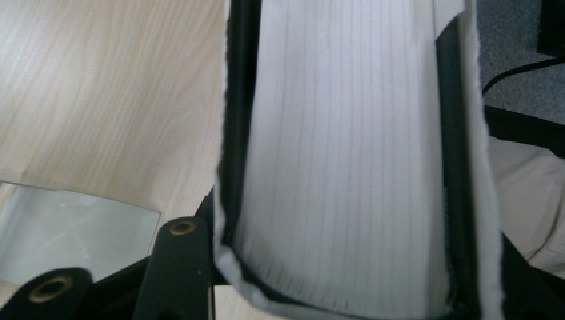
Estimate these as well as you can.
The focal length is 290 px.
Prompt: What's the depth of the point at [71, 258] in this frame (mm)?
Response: 244 millimeters

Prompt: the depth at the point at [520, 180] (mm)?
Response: 330 millimeters

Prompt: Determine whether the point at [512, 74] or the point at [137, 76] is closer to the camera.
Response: the point at [137, 76]

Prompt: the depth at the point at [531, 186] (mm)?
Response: 327 millimeters

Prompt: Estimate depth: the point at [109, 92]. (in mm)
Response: 280 millimeters

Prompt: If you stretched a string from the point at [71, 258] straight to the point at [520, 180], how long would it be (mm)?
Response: 465 millimeters

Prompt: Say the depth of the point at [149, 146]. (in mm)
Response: 268 millimeters

